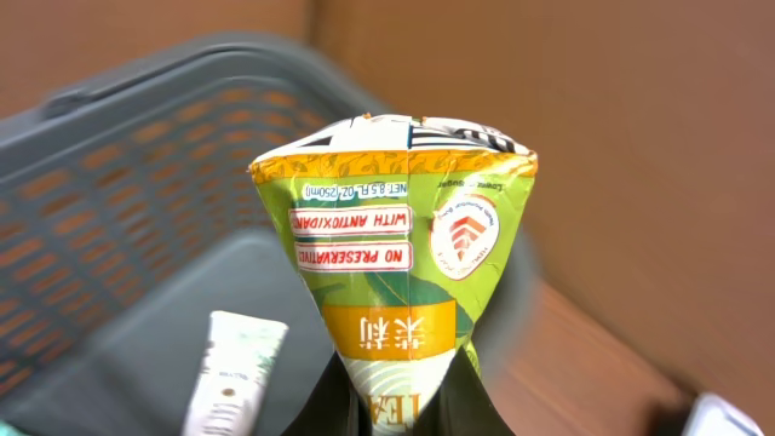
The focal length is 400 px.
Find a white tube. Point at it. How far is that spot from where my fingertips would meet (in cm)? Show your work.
Where the fingertips would meet: pixel (384, 358), depth ≈ 9.5 cm
White tube: pixel (246, 338), depth ≈ 40.8 cm
Forward = object depth - fingertip depth = 40.8 - 9.5 = 31.3 cm
Right of the fingertips ≈ -14.7 cm
Down from the fingertips ≈ 9.0 cm
Total distance = sqrt(forward^2 + right^2 + down^2) = sqrt(31.3^2 + (-14.7)^2 + 9.0^2) = 35.7 cm
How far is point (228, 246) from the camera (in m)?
0.47
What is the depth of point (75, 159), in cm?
26.4
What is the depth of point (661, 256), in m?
0.49
